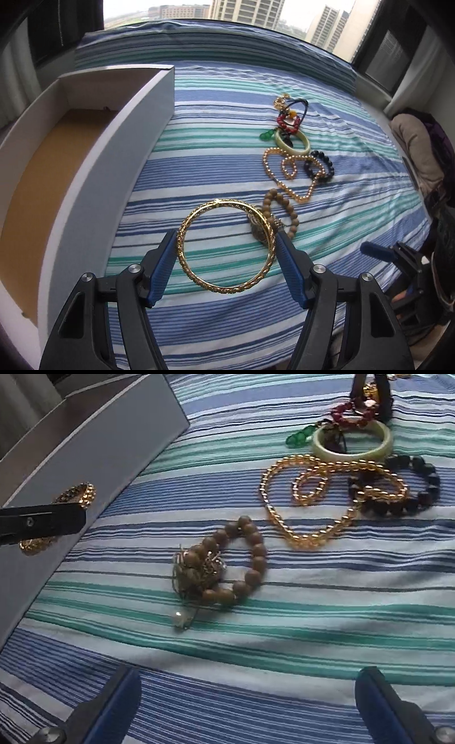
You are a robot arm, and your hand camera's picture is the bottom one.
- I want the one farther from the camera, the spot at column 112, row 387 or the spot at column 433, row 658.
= spot at column 112, row 387
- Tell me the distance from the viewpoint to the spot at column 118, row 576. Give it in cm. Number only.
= 29.0
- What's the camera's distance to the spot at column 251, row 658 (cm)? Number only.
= 19.5
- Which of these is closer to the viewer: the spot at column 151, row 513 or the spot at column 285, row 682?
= spot at column 285, row 682
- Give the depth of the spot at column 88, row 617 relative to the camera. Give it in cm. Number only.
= 27.4
